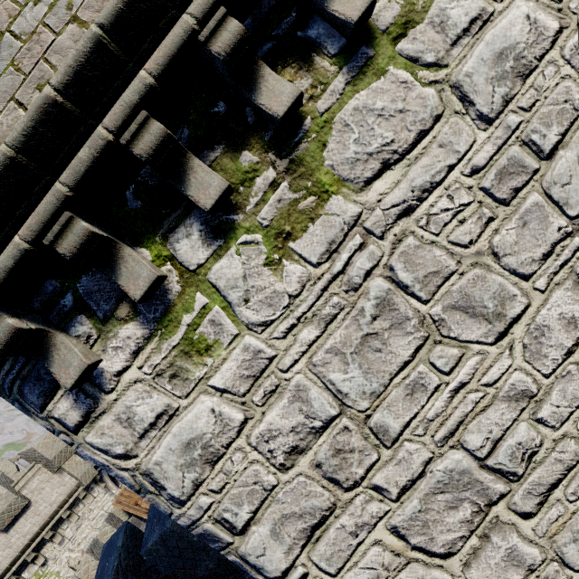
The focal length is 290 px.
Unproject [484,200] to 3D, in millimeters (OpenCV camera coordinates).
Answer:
(1843, -842, 2736)

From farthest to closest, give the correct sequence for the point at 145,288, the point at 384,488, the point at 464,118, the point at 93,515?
the point at 93,515, the point at 384,488, the point at 464,118, the point at 145,288

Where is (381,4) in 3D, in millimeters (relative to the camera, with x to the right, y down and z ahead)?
(825, -2565, 2602)

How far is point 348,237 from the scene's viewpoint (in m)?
2.72

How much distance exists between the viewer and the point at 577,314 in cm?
283

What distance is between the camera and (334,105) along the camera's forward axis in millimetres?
2645

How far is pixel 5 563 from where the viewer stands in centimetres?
1416

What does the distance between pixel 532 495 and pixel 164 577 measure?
7.99 m

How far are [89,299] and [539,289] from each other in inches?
169

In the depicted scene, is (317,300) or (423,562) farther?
(423,562)

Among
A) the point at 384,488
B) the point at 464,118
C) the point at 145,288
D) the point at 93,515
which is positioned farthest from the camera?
the point at 93,515

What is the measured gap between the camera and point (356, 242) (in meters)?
2.73

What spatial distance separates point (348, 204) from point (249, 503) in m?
3.05

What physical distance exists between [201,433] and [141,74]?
122 inches

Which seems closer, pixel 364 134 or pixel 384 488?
pixel 364 134

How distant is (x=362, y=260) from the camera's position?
2736 mm

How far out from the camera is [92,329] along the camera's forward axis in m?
2.70

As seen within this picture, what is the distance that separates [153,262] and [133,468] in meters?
1.99

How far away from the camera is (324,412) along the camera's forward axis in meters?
2.82

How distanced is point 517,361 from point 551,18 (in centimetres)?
320

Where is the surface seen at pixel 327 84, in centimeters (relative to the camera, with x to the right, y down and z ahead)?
(34, -186, 263)

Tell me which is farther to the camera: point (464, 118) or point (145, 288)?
point (464, 118)

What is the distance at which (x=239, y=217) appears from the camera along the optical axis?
8.79 feet
